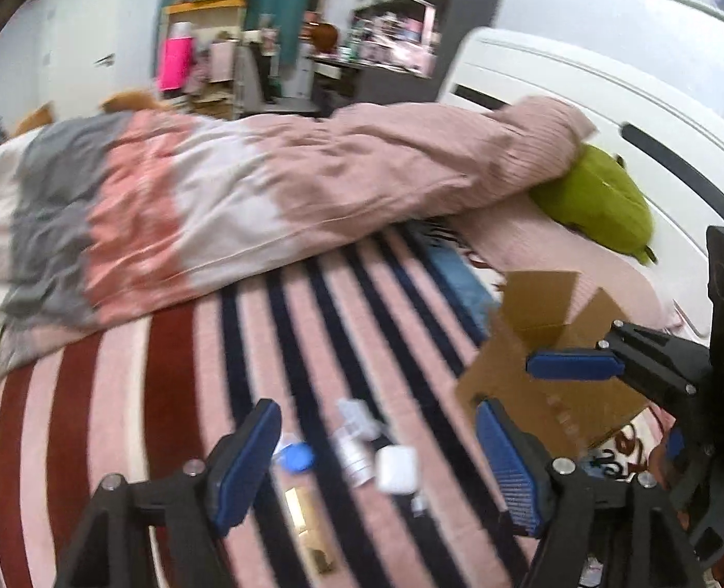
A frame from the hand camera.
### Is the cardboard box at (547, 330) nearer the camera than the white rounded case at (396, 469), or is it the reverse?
the white rounded case

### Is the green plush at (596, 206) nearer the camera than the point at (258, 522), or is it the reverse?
the point at (258, 522)

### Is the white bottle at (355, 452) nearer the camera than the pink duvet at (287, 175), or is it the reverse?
the white bottle

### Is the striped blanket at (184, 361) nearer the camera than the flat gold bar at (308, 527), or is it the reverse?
the flat gold bar

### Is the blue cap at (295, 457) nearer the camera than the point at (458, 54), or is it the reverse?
the blue cap at (295, 457)

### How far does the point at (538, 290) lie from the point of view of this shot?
30.6 cm

